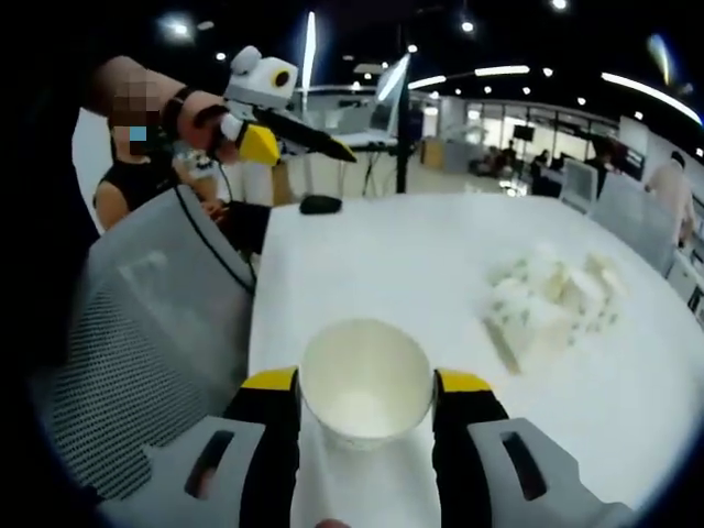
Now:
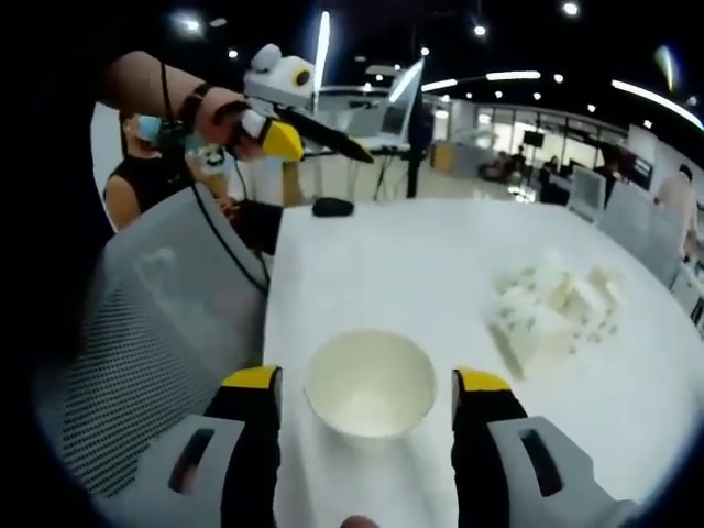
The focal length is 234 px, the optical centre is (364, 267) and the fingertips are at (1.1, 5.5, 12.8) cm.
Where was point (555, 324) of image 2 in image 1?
[550, 316]
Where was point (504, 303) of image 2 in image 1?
[497, 296]
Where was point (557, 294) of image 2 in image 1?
[551, 284]
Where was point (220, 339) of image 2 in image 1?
[209, 341]
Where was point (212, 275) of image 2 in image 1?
[197, 276]
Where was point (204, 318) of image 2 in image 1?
[193, 321]
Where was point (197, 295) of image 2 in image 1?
[185, 297]
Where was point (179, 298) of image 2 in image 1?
[169, 302]
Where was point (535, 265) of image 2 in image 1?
[527, 256]
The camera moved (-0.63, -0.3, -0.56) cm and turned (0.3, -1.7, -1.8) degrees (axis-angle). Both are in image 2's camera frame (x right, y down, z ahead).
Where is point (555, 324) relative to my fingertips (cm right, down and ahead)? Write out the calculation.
In image 1: (550, 316)
Lens distortion: too large to triangulate
Depth ≈ 15.8 cm
Right of the camera ≈ 17.6 cm
Down from the camera ≈ 5.3 cm
Offset = (right, down, depth) − fingertips = (17.6, 5.3, 15.8) − (1.1, 5.5, 12.8) = (16.5, -0.2, 3.0) cm
Would the fingertips close on that exact spot? no
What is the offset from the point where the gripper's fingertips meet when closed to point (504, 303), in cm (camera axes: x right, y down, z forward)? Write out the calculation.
In image 1: (497, 296)
Lens distortion: too large to triangulate
Depth ≈ 22.6 cm
Right of the camera ≈ 15.6 cm
Down from the camera ≈ 3.9 cm
Offset = (right, down, depth) − fingertips = (15.6, 3.9, 22.6) − (1.1, 5.5, 12.8) = (14.5, -1.6, 9.8) cm
Would the fingertips close on that exact spot? no
